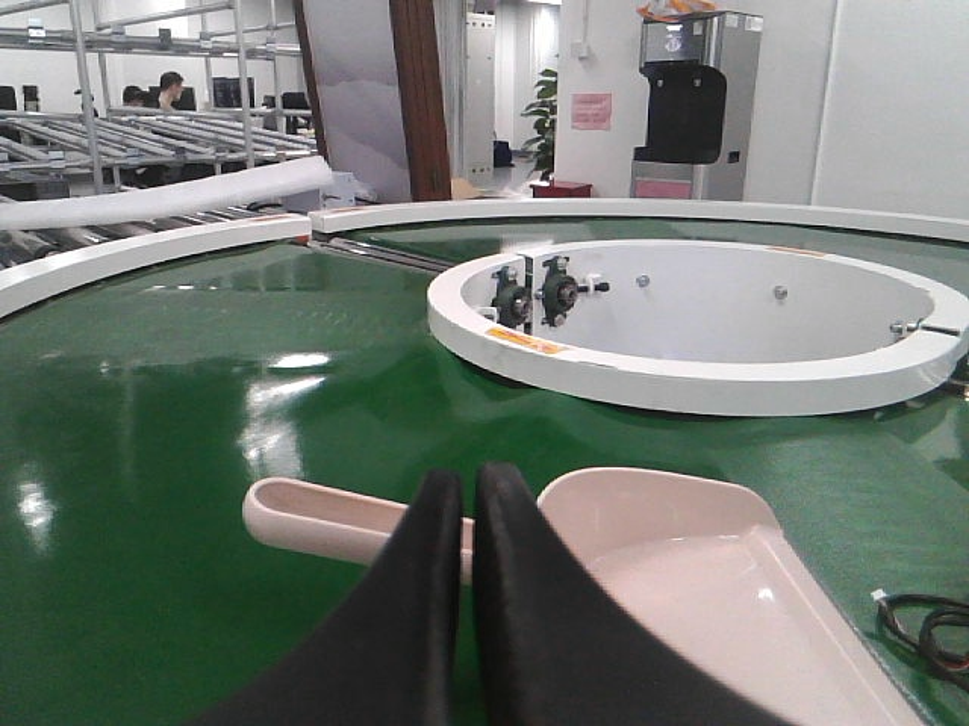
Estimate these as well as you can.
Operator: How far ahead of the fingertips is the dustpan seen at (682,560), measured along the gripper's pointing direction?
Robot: Still 24.1 cm.
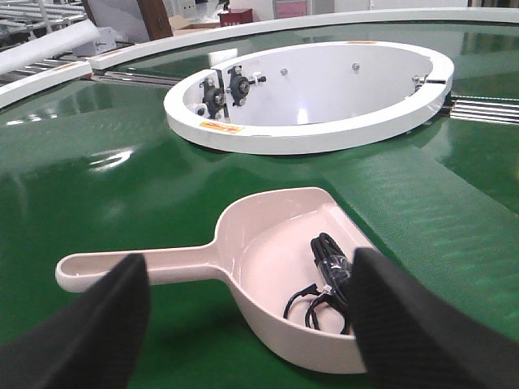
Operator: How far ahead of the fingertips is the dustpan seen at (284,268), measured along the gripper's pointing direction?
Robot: Still 24.1 cm.
